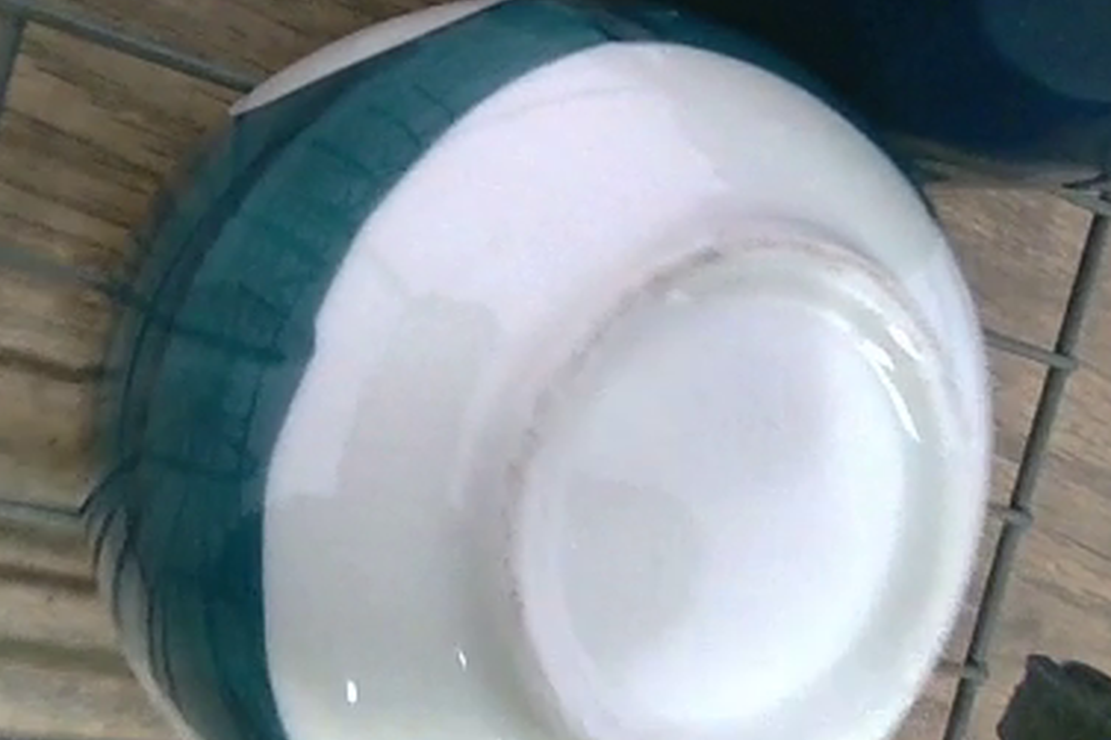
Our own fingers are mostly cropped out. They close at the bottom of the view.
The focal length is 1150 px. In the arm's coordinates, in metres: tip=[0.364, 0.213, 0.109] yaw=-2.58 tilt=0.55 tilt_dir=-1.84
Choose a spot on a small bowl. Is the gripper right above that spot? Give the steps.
Small bowl: at (543, 490)
Where the gripper would land: (429, 690)
Error right in the image ≈ 0.008 m
Error up in the image ≈ 0.019 m
Image right, in the arm's axes = (cos(yaw), sin(yaw)) = (cos(-2.58), sin(-2.58)) = (-0.846, -0.533)
Image up, in the arm's axes = (-sin(yaw), cos(yaw)) = (0.533, -0.846)
Move = error right × image right + error up × image up = 0.008 × (-0.846, -0.533) + 0.019 × (0.533, -0.846) = (0.003, -0.020) m
New position = tip + move = (0.364, 0.213) + (0.003, -0.020) = (0.367, 0.193) m
Length of the move = √(0.003² + (-0.020)²) = 0.02022 m
Lined up (within 0.02 m)? 0.02022 ≥ 0.02, so no
